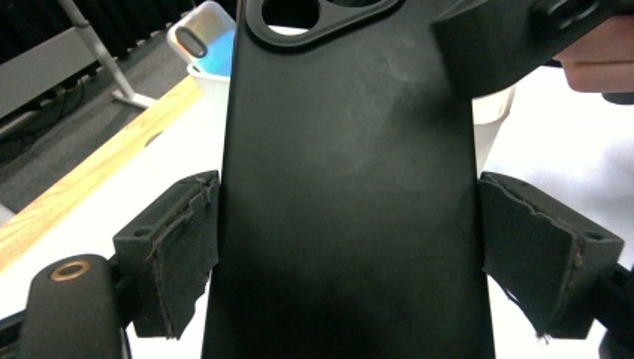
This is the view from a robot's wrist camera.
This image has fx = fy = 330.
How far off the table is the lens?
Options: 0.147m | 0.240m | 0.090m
0.240m
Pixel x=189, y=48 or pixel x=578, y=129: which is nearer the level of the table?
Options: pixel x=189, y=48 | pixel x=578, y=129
pixel x=578, y=129
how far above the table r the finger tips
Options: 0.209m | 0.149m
0.149m
